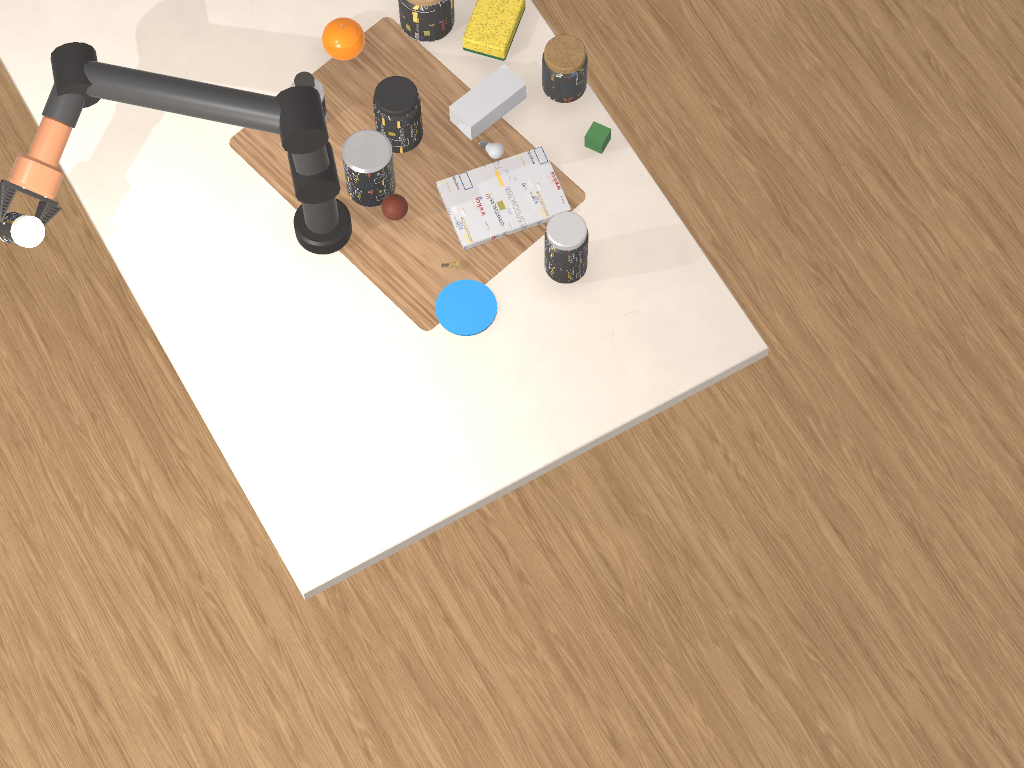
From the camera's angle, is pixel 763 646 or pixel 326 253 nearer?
pixel 326 253

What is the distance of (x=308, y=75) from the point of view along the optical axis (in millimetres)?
3587

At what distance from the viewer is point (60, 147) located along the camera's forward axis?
340.3 cm

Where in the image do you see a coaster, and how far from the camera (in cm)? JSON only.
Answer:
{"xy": [466, 307], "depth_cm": 353.7}

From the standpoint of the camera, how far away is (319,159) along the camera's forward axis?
3368 millimetres

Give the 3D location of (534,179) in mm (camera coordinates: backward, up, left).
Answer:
(-3617, 306, -34)

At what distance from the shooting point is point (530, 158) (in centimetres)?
363.3

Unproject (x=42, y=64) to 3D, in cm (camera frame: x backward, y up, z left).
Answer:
(-372.4, 49.3, 72.5)

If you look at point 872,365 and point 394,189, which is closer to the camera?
point 394,189

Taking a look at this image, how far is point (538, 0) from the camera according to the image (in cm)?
481.5

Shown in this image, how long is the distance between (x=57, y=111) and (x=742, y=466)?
1547mm

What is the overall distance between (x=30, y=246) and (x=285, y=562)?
1.854ft

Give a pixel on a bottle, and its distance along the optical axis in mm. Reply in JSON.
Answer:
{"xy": [21, 230], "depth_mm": 3346}

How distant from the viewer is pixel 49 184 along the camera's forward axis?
339.4 centimetres

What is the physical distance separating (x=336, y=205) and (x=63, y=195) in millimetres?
1266

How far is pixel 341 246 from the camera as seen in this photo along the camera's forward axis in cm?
357.5

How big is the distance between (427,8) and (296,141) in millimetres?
462

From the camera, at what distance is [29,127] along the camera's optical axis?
470.2 cm

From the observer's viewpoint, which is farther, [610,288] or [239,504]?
[239,504]
